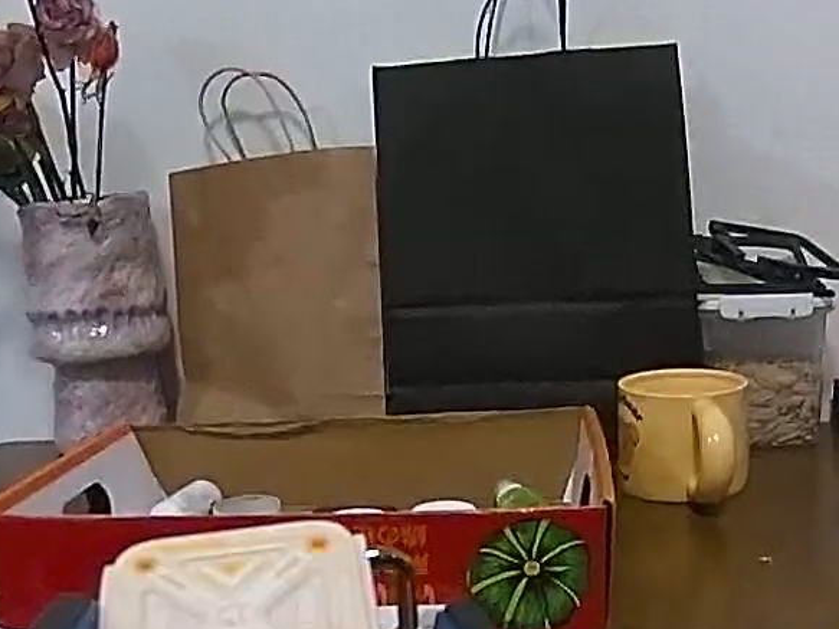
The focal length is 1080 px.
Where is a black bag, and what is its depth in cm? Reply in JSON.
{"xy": [534, 180], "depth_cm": 82.3}
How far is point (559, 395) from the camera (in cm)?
83.8
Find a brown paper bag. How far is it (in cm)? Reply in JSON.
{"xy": [269, 238], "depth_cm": 95.5}
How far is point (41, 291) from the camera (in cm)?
96.7
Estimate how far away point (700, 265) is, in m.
0.81
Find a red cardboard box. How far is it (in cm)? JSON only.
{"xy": [53, 530], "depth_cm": 54.9}
